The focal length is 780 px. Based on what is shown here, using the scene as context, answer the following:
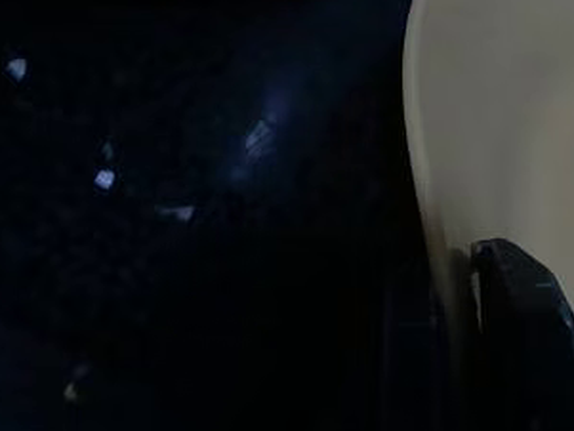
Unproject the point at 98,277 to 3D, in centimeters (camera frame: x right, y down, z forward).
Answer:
(-2.9, 0.9, 12.5)

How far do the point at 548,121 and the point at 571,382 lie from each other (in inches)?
3.47

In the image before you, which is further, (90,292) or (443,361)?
(90,292)

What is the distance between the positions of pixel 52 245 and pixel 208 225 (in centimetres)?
2.5

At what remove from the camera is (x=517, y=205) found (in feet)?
0.443

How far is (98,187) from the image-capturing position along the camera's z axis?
0.132 m

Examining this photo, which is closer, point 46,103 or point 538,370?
point 538,370

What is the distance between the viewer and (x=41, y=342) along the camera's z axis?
118 millimetres

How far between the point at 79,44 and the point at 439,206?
72mm

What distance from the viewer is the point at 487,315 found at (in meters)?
0.089

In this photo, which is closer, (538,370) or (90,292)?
(538,370)

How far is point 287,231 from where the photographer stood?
0.451 feet

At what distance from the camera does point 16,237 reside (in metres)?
0.125

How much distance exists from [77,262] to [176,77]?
4.0 centimetres

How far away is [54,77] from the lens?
13.8 cm

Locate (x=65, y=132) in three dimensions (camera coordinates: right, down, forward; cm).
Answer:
(-3.6, -1.4, 13.5)

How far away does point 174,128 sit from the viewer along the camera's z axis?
0.461ft

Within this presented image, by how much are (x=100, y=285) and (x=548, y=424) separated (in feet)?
0.253

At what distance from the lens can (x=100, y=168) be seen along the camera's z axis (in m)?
0.133

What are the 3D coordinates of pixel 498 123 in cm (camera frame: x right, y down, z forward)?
(3.9, -1.7, 13.8)
